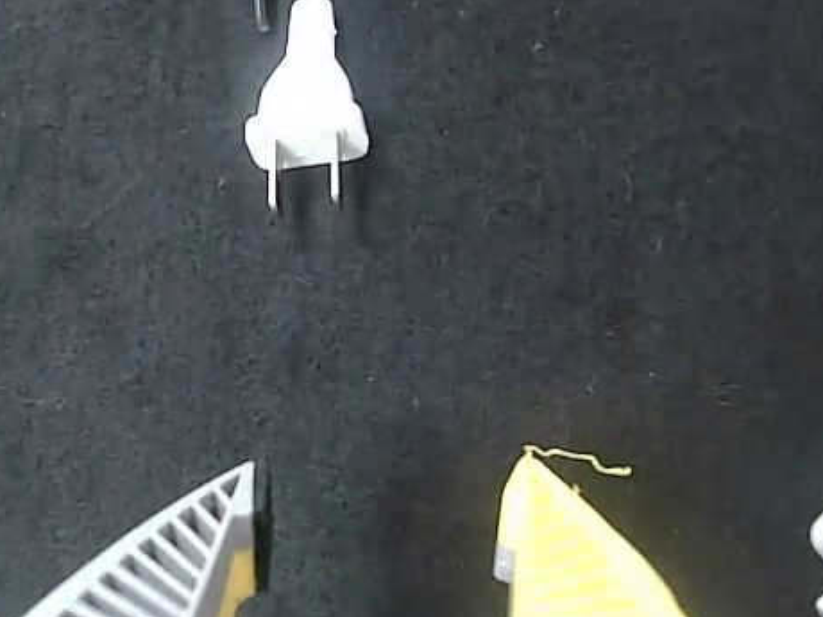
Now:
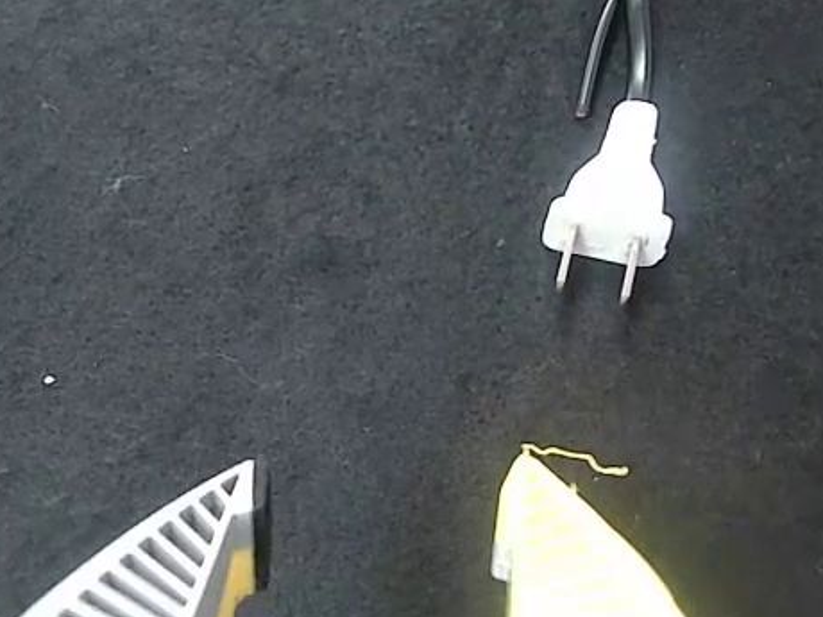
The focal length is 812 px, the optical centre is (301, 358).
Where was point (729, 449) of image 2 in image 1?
[481, 306]
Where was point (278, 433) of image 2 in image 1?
[64, 443]
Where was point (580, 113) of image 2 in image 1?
[262, 27]
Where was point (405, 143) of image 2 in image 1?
[107, 116]
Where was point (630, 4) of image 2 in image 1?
out of view
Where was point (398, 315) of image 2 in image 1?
[146, 287]
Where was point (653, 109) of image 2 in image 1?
[327, 1]
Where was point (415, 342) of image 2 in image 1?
[170, 308]
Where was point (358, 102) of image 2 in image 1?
[52, 90]
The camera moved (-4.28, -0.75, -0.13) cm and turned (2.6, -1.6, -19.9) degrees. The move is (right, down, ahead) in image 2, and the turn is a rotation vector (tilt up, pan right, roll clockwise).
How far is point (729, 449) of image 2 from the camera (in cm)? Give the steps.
Same point in image 1: (481, 306)
Lens distortion: small
Corrected for the turn = (481, 306) rotated by (-2.6, 1.6, 19.9) degrees = (505, 411)
Shift in x = 505 - 729 = -224 px
Pixels from centre = 505 - 301 = 204 px
Depth = (focal length * move right - pixels from centre * move ahead) / shift = (812 * (-4.28) - 204 * (-0.13)) / (-224) = (-3475.36 - (-26.52)) / (-224) = -3448.84 / (-224) = 15.4 cm
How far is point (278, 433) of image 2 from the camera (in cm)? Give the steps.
Same point in image 1: (64, 443)
Lens distortion: small
Corrected for the turn = (64, 443) rotated by (-2.6, 1.6, 19.9) degrees = (66, 397)
Shift in x = 66 - 278 = -212 px
Pixels from centre = 66 - 301 = -235 px
Depth = (focal length * move right - pixels from centre * move ahead) / shift = (812 * (-4.28) - (-235) * (-0.13)) / (-212) = (-3475.36 - 30.55) / (-212) = -3505.91 / (-212) = 16.5 cm
